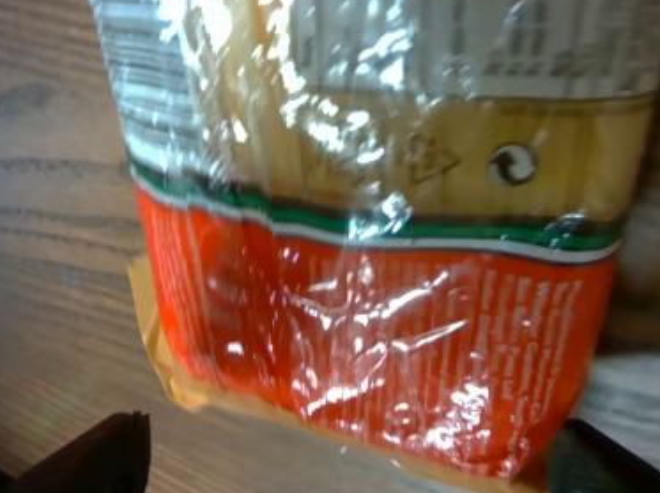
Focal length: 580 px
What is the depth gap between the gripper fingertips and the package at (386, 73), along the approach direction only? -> about 0.6 centimeters
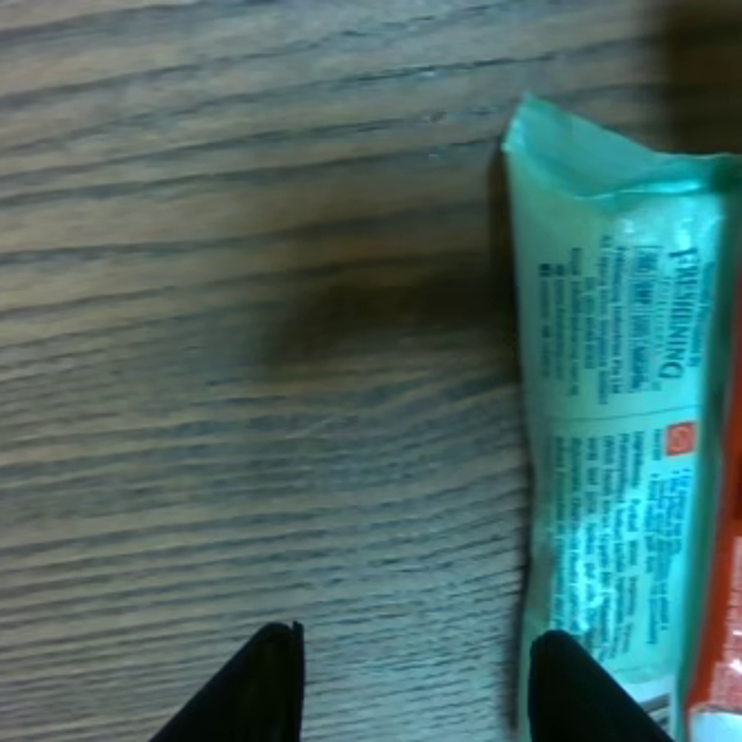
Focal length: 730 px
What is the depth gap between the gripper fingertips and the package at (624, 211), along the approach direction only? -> about 3.1 centimeters
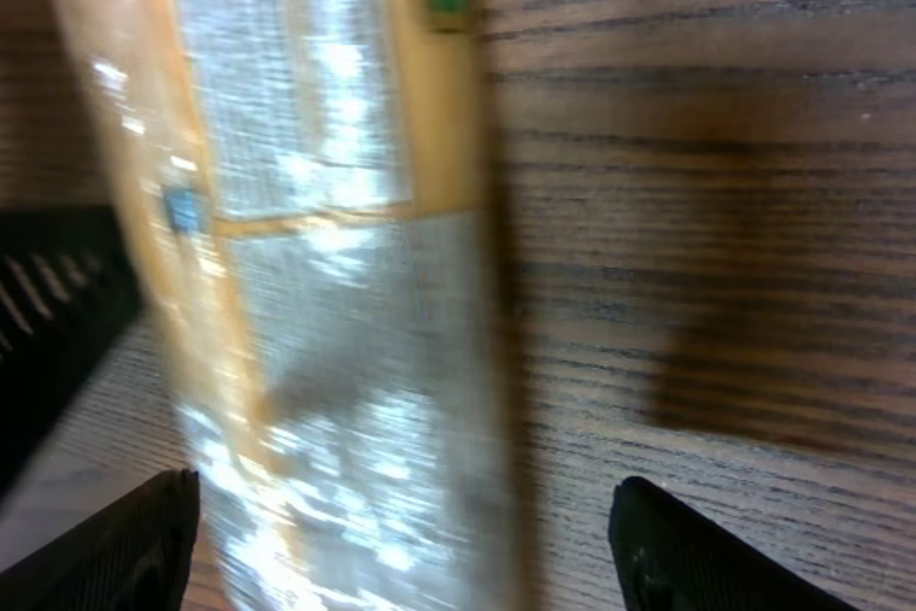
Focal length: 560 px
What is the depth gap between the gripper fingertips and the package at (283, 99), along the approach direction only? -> about 3.6 centimeters
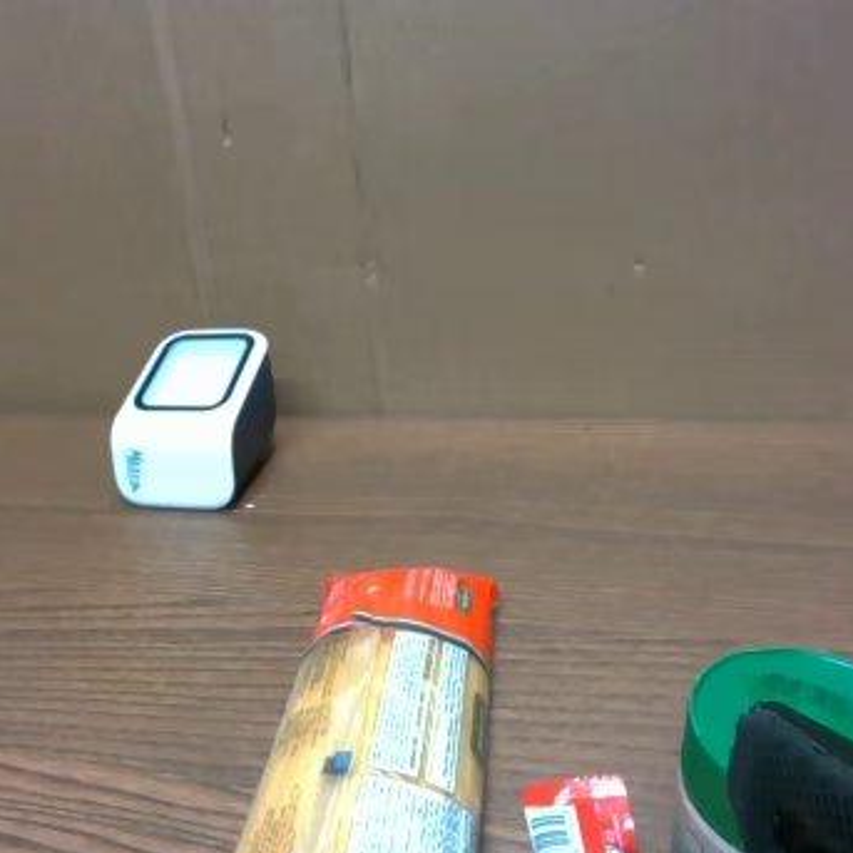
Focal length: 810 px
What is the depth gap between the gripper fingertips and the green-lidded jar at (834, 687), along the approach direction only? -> about 11.0 centimeters
